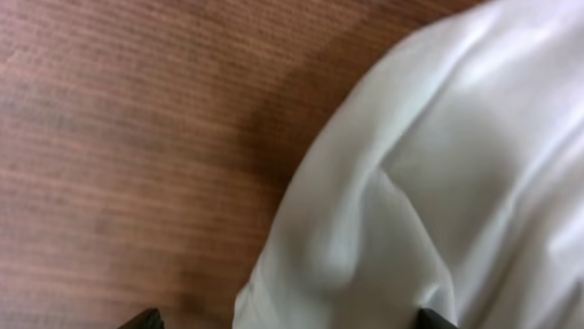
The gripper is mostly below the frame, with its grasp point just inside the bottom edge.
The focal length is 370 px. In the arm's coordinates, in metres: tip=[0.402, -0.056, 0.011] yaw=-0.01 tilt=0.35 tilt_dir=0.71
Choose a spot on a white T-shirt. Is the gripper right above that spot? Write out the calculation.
White T-shirt: at (468, 210)
Going straight down, the gripper lands at: (283, 315)
Offset right in the picture ~ 0.056 m
Offset up in the picture ~ 0.027 m
Picture right, in the arm's axes = (cos(yaw), sin(yaw)) = (cos(-0.01), sin(-0.01)) = (1.000, -0.010)
Picture up, in the arm's axes = (-sin(yaw), cos(yaw)) = (0.010, 1.000)
Move = offset right * picture right + offset up * picture up = 0.056 * (1.000, -0.010) + 0.027 * (0.010, 1.000) = (0.056, 0.026) m
Target = tip + move = (0.402, -0.056) + (0.056, 0.026) = (0.458, -0.030) m
Length of the move = sqrt(0.056**2 + 0.026**2) = 0.062 m
Lined up (within 0.02 m)? 0.062 >= 0.02, so no
